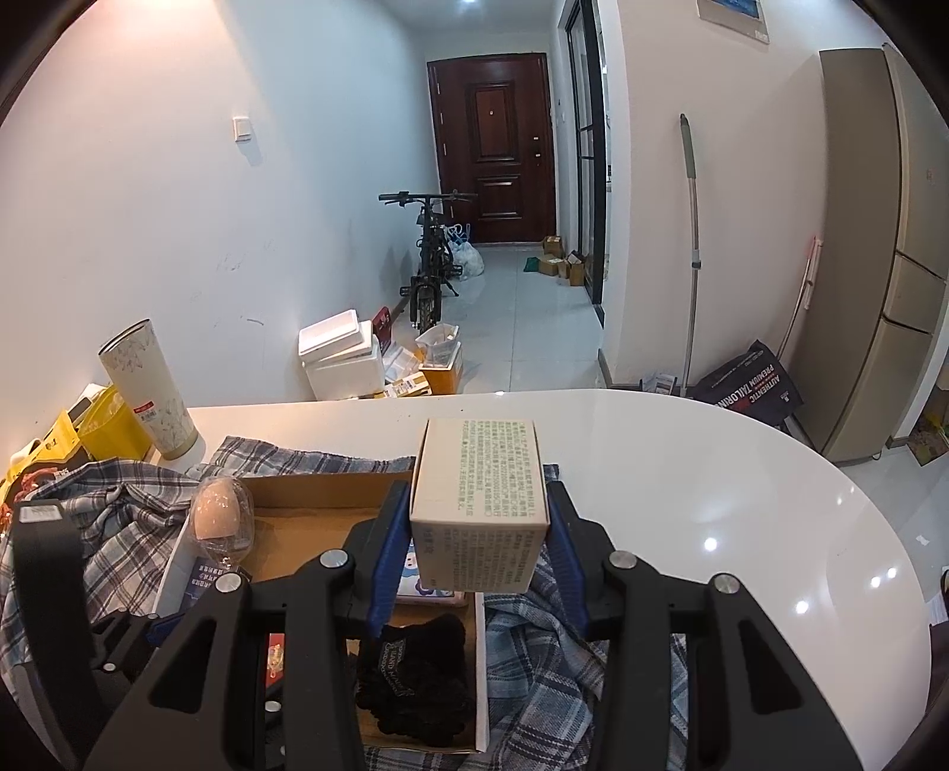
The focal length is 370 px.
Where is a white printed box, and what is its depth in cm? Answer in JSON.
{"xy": [481, 499], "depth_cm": 10.7}
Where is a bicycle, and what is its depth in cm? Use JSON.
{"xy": [430, 261], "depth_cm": 224.8}
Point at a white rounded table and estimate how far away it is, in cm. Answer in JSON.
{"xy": [712, 475], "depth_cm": 27.6}
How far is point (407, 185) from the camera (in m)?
2.463
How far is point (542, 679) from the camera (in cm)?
14.9
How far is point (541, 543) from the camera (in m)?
0.104
